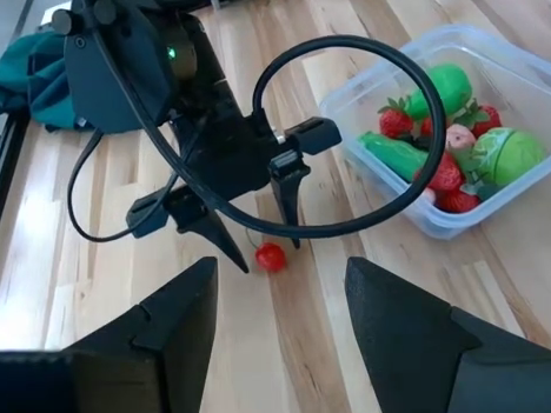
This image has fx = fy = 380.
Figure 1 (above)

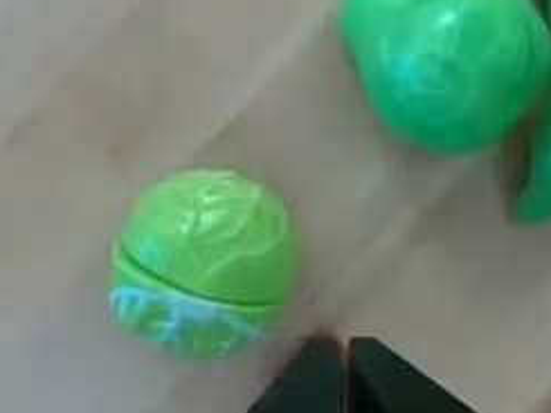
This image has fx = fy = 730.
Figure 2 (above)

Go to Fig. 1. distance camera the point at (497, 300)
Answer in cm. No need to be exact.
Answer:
29
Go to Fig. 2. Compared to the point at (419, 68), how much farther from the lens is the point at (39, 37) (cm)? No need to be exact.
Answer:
3
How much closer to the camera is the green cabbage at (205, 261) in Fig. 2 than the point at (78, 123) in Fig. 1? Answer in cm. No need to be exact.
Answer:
29
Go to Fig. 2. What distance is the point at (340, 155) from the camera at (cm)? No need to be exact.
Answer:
23
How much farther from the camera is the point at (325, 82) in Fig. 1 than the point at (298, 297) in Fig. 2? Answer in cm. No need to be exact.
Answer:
23
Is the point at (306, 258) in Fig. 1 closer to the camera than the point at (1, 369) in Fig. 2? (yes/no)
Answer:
no
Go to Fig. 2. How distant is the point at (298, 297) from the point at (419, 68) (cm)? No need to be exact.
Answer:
8
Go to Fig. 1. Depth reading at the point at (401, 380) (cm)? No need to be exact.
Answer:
8
